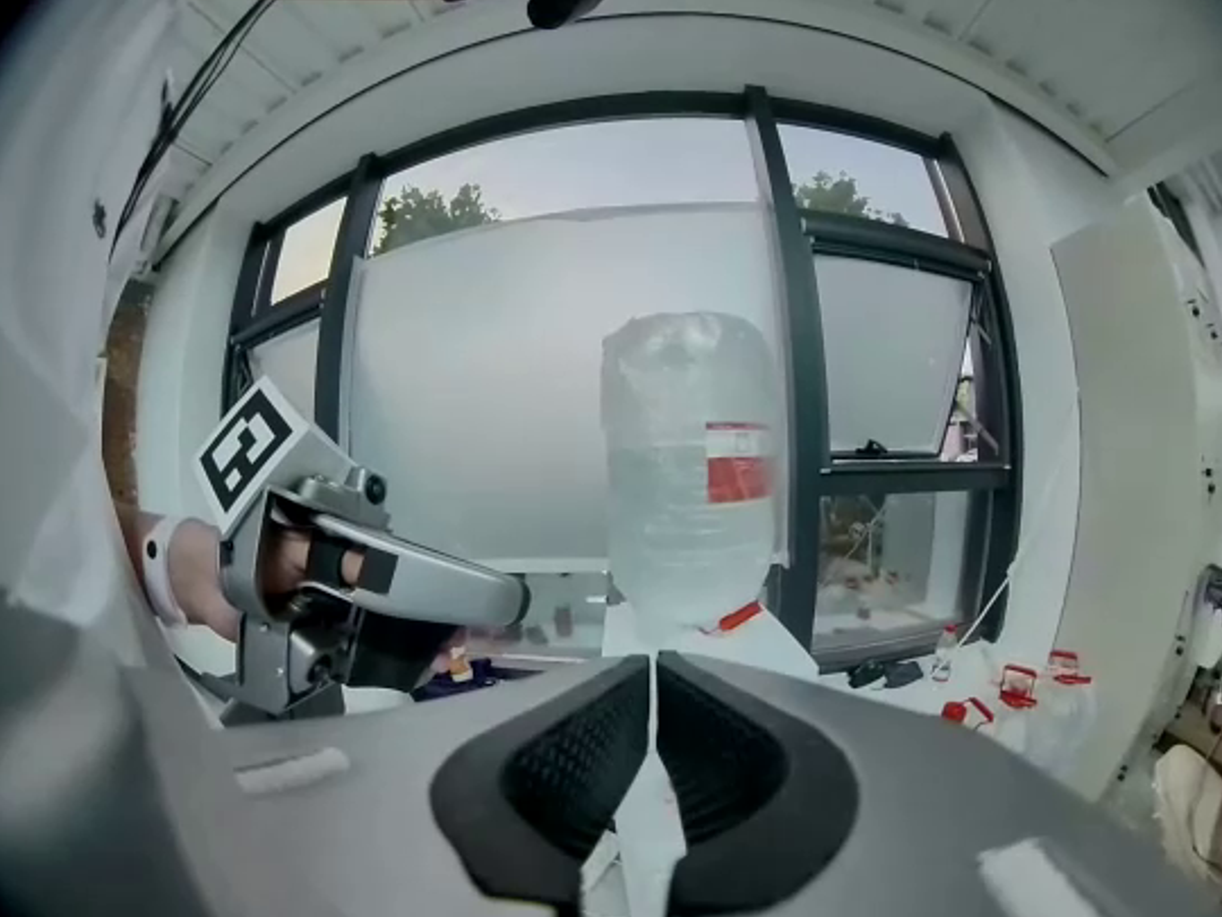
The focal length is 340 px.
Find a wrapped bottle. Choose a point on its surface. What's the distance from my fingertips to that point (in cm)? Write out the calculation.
Where the fingertips would meet: at (629, 645), depth: about 10.7 cm
Wrapped bottle: at (695, 435), depth: about 41.0 cm
Forward = object depth - fingertip depth = 41.0 - 10.7 = 30.3 cm
Right of the fingertips: about 6.2 cm
Down from the fingertips: about -11.1 cm
Total distance = sqrt(forward^2 + right^2 + down^2) = sqrt(30.3^2 + 6.2^2 + (-11.1)^2) = 32.9 cm
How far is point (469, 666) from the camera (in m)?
0.96
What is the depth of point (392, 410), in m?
1.05
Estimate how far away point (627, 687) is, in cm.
9.4
